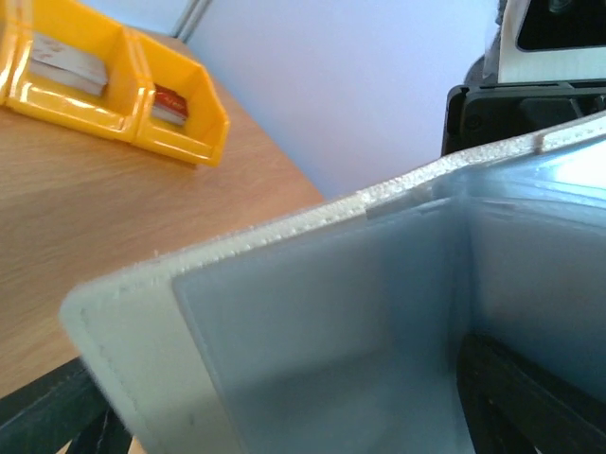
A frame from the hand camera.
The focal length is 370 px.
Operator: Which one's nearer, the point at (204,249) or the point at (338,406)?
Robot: Looking at the point at (204,249) and the point at (338,406), the camera sits closer to the point at (204,249).
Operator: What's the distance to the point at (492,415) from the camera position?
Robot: From the viewpoint of this photo, the point at (492,415) is 3.3 inches away.
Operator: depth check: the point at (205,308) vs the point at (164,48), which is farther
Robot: Between the point at (164,48) and the point at (205,308), the one that lies farther from the camera is the point at (164,48).
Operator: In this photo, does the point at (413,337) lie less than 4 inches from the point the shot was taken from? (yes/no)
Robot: yes
